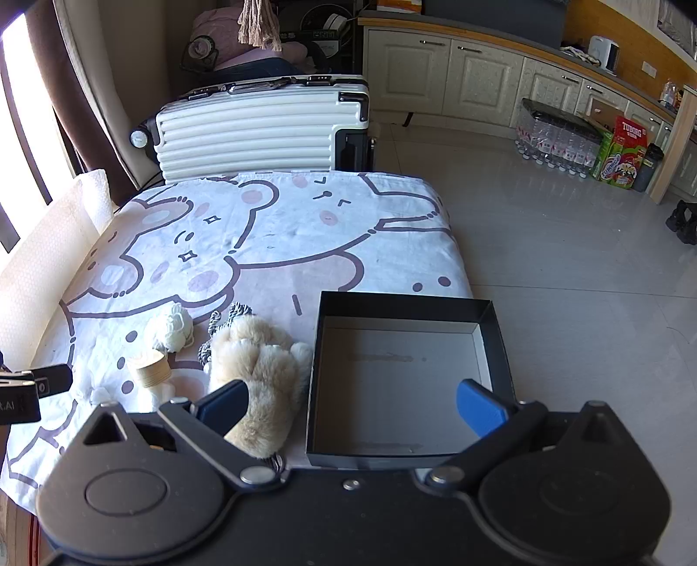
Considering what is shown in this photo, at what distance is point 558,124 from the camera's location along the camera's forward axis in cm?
100.3

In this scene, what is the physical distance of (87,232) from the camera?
51.8cm

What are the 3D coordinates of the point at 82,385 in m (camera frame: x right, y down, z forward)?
(-0.345, 0.107, 0.291)

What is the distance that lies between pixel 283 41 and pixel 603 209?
1.410 m

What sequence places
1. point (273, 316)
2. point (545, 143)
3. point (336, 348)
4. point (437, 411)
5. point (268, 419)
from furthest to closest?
point (545, 143), point (273, 316), point (336, 348), point (437, 411), point (268, 419)

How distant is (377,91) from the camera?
1209mm

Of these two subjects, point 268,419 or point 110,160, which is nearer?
point 268,419

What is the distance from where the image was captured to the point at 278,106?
1.777 ft

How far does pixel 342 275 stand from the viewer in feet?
1.514

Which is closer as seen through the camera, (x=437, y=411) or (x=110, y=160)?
(x=437, y=411)

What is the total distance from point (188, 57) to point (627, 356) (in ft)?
4.454

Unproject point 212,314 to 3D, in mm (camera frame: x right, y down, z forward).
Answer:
(-191, 17, 404)

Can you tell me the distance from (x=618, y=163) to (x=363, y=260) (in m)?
1.510

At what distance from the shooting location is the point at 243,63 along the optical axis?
2.081 feet

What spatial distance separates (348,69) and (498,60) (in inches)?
26.12

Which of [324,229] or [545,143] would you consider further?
[545,143]

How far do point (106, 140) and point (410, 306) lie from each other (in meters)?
0.735

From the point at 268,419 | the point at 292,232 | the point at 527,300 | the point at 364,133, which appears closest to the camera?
the point at 268,419

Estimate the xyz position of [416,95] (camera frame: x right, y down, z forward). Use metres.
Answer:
(0.269, -0.917, 1.212)

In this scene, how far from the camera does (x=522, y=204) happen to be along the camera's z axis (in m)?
0.940

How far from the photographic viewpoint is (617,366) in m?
0.557

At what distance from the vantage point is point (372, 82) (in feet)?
3.852

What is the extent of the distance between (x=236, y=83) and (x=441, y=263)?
0.628 m
